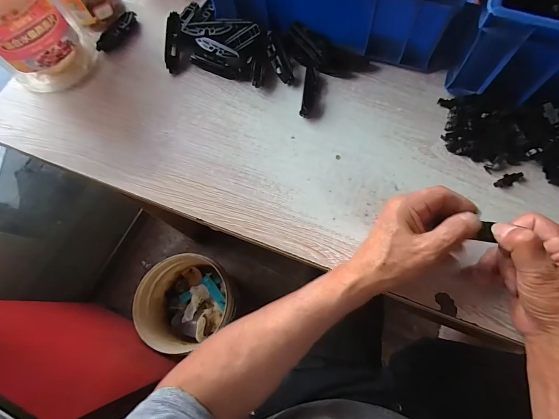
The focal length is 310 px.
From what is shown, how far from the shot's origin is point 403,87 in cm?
41.7

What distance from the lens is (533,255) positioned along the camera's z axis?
0.804 ft

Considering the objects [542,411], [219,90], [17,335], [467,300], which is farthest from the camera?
[17,335]

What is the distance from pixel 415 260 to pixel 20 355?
2.547 feet

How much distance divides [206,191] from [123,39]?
0.291m

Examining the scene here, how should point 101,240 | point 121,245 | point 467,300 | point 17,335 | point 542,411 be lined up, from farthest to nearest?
point 101,240 > point 121,245 > point 17,335 > point 467,300 > point 542,411

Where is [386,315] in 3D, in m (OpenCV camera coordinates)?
(0.359, 0.352, 1.016)

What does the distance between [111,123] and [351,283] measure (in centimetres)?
38.7

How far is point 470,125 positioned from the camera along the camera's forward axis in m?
0.372

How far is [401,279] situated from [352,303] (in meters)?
0.050

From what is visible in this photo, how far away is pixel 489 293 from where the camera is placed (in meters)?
0.331

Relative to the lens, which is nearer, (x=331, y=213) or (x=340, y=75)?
(x=331, y=213)

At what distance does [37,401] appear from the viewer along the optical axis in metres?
0.695

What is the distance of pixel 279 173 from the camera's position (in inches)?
15.60

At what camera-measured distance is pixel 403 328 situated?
101.2 cm

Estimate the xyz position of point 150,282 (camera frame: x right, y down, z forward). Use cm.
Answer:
(-36.6, 21.0, 90.6)

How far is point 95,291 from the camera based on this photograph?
104.3 centimetres

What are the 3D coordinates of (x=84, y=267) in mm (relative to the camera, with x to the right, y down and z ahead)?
(-763, 227, 1260)

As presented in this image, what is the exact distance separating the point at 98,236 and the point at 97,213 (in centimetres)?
9.9

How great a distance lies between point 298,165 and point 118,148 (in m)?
0.245

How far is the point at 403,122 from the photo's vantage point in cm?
40.2

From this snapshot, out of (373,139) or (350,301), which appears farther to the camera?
(373,139)

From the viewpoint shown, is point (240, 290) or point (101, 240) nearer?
point (240, 290)
